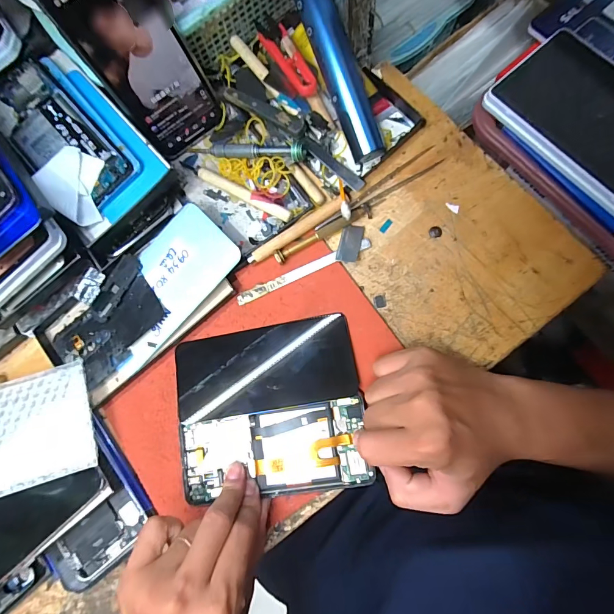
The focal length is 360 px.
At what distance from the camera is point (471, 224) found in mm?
322

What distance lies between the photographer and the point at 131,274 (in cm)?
33.2

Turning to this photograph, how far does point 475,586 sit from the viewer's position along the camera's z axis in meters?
0.275

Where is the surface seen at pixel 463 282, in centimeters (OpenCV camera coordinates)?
(13.6, -2.1, 31.6)

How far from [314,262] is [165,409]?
0.190 meters

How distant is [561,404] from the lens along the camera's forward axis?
0.857 feet

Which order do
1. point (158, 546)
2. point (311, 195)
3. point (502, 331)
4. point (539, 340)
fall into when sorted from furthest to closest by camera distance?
point (539, 340), point (311, 195), point (502, 331), point (158, 546)

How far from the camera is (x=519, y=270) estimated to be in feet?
1.019

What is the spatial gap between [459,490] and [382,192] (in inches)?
9.76

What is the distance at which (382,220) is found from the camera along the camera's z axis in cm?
33.4

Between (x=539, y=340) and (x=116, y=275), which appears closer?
(x=116, y=275)

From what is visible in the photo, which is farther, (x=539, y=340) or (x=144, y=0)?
(x=539, y=340)

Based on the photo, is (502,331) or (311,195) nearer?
(502,331)

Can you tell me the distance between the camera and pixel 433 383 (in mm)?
247

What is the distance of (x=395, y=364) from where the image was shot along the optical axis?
28.5 centimetres

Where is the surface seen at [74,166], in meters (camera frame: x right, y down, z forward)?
(-0.201, -0.121, 0.315)

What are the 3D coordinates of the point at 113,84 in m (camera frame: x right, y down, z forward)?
(-0.158, -0.182, 0.297)

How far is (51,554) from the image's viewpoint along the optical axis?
1.018 ft

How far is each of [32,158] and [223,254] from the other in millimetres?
190

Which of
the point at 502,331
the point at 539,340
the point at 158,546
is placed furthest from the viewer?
the point at 539,340

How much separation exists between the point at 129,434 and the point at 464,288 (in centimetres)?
32.4

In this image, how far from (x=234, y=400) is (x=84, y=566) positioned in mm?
395

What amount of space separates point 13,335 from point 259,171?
0.279m
